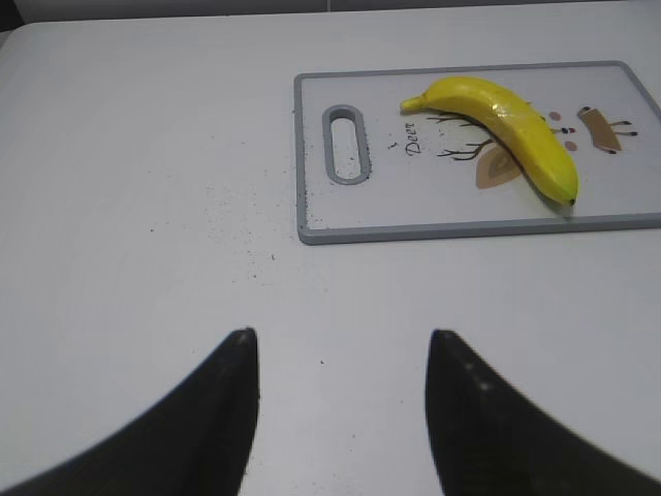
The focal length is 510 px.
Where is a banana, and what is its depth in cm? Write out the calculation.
Pixel: (494, 105)
Opposite edges: (430, 85), (576, 171)
Apparent span = sqrt((576 - 430)**2 + (171 - 85)**2) = 169 px
Physical span ~ 15.8 cm
Depth = focal length * physical span / apparent span = 510 * 15.8 / 169 = 47.7 cm
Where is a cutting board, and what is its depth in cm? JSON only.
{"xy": [420, 176], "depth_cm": 45.1}
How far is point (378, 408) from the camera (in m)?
0.328
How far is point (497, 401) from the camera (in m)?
0.087
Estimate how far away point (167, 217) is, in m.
0.437
